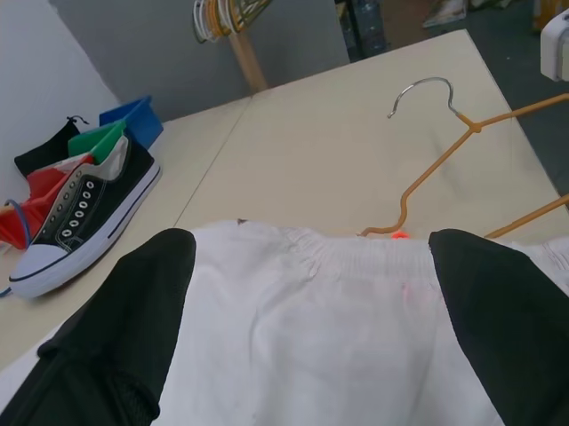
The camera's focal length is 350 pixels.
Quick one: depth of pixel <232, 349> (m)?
0.233
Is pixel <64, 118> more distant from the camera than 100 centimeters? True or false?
False.
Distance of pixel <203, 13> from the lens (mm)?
574
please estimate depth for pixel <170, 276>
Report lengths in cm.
8.3
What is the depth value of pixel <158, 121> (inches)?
30.1
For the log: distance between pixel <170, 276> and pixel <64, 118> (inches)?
33.7
